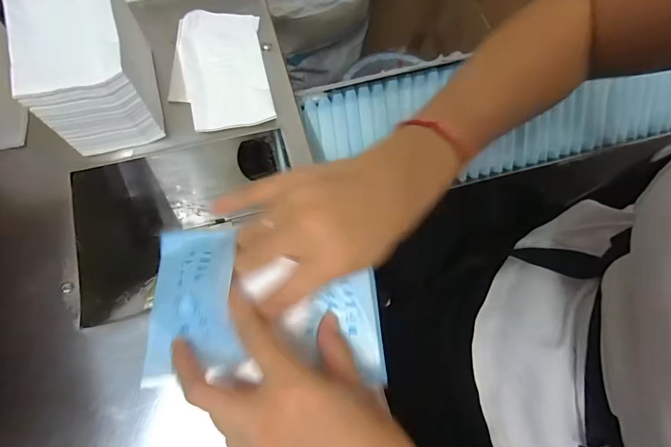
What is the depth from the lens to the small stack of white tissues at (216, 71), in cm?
32.2
